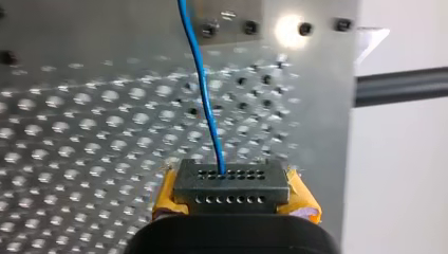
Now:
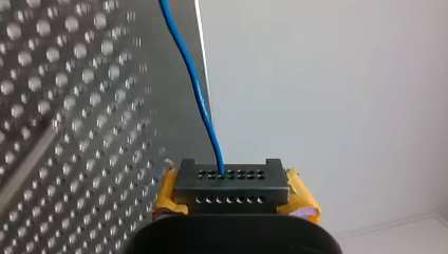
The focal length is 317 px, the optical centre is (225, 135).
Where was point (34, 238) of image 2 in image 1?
out of view
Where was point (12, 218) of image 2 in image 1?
out of view
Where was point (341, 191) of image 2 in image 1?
out of view
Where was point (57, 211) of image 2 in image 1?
out of view
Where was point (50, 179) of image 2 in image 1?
out of view
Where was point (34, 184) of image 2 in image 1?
out of view
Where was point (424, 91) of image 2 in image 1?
out of view
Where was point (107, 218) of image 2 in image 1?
out of view
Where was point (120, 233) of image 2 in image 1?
out of view
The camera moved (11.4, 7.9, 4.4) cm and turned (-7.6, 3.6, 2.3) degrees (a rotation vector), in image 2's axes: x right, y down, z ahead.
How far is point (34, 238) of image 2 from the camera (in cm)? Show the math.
In image 1: out of view, so can't triangulate
Depth ≈ 30.8 cm
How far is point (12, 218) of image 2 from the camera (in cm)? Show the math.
In image 1: out of view, so can't triangulate
Depth ≈ 29.3 cm
